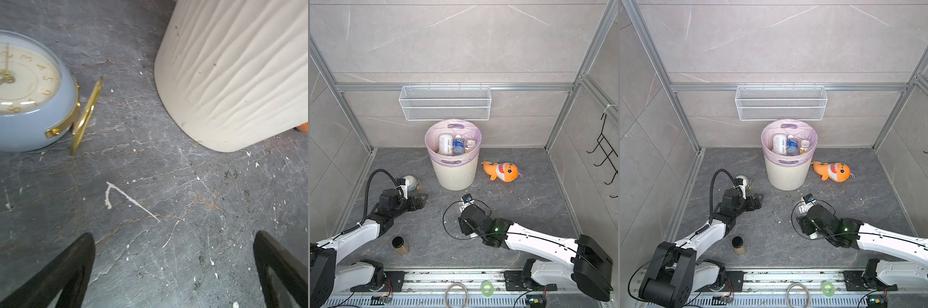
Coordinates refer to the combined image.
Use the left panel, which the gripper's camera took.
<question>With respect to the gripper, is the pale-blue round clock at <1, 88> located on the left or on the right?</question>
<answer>left</answer>
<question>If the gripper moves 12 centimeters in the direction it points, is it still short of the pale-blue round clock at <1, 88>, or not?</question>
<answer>no</answer>
